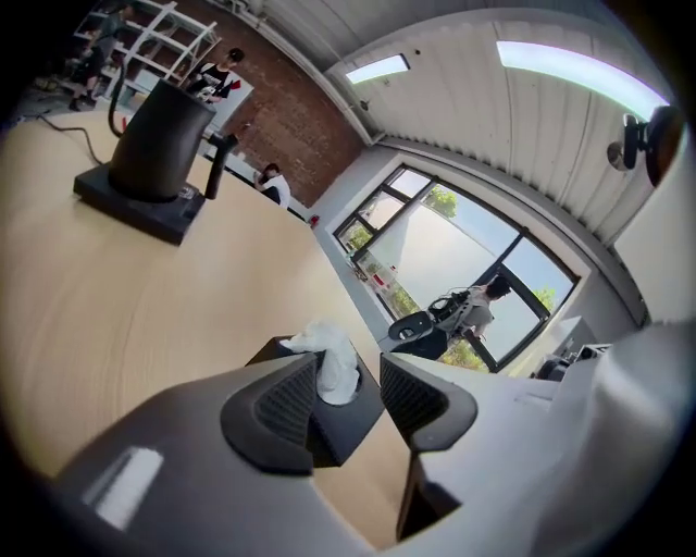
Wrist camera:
Question: checking depth order, point (x=313, y=335) or point (x=236, y=169) nearer the camera?
Answer: Point (x=313, y=335)

Question: what depth is the tissue at (x=327, y=347) at
Answer: 0.14 m

Question: Point (x=462, y=226) or point (x=369, y=226): which one is nearer the camera?
Answer: Point (x=462, y=226)

